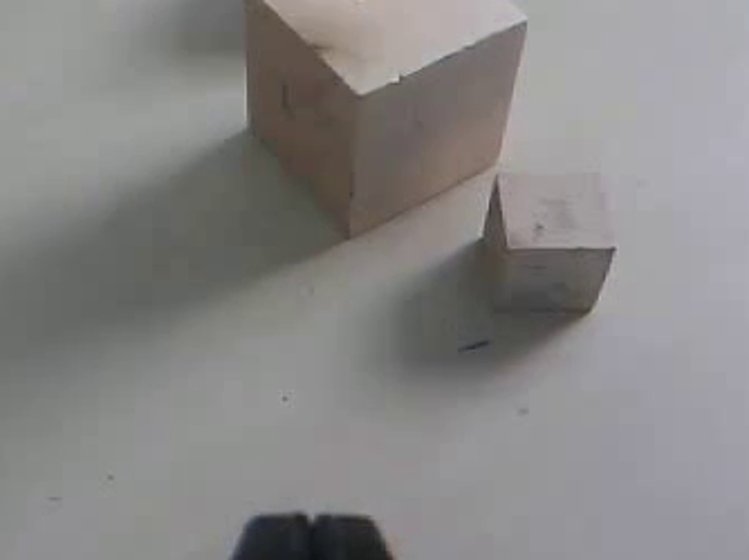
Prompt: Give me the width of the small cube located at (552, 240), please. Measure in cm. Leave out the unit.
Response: 5.0

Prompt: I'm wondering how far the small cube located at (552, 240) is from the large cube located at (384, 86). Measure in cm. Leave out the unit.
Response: 8.4

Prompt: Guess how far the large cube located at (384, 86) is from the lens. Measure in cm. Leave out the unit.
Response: 39.6

